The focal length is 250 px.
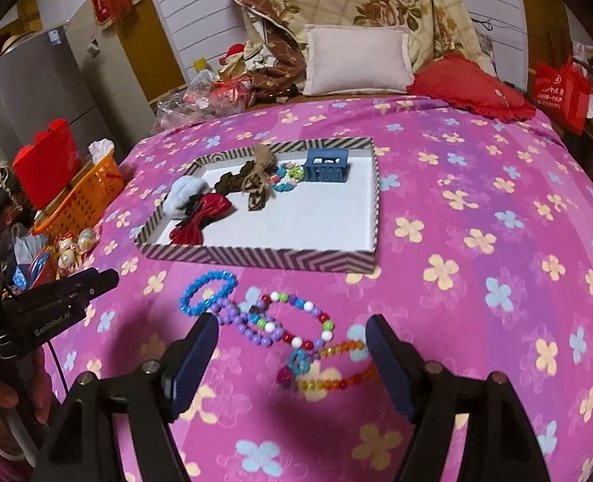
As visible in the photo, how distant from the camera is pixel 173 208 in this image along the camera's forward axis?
34.4 centimetres

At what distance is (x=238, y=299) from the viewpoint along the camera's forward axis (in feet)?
0.817

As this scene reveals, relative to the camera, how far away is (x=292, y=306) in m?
0.230

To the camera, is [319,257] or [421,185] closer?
[319,257]

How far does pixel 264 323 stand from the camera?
0.207 m

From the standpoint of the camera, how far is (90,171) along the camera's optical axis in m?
0.444

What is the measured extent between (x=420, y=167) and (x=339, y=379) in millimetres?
317

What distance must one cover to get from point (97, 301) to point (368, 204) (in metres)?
0.437

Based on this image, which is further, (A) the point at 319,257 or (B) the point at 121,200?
(B) the point at 121,200

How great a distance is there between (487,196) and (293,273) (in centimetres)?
28.8

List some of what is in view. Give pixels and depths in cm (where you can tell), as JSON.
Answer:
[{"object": "blue bracelet", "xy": [208, 293]}, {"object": "tray", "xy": [261, 257], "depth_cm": 24.8}, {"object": "orange bracelet", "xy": [341, 364]}]

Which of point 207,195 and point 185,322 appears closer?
point 185,322

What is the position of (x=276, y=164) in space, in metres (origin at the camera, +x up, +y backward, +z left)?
(0.132, -0.410, 0.034)

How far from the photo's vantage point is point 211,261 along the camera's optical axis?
0.932 ft

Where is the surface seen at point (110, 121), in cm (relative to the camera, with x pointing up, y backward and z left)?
(90.9, -128.2, 136.1)

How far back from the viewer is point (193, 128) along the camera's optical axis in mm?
755

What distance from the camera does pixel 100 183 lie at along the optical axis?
0.493 metres

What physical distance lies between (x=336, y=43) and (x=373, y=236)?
2.912ft
